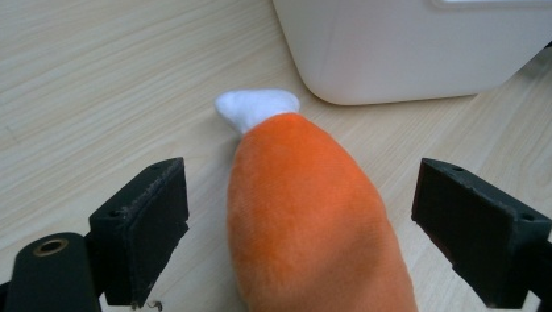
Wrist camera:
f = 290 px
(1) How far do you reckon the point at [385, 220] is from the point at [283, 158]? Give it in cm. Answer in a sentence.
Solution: The distance of the point at [385, 220] from the point at [283, 158] is about 5.1 cm.
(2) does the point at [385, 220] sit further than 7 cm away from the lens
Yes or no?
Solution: yes
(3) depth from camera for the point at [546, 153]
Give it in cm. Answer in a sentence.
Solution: From where the picture was taken, the point at [546, 153] is about 20.6 cm away.
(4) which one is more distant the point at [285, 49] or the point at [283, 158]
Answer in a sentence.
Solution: Of the point at [285, 49] and the point at [283, 158], the more distant from the viewpoint is the point at [285, 49].
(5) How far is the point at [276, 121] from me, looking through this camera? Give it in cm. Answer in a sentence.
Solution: Along the camera's viewing axis, the point at [276, 121] is 14.5 cm out.
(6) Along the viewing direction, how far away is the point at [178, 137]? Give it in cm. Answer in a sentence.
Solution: Seen from the camera, the point at [178, 137] lies at a depth of 18.6 cm.
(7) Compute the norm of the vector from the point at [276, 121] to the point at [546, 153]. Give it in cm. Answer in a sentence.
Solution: A straight line from the point at [276, 121] to the point at [546, 153] would be 20.5 cm long.
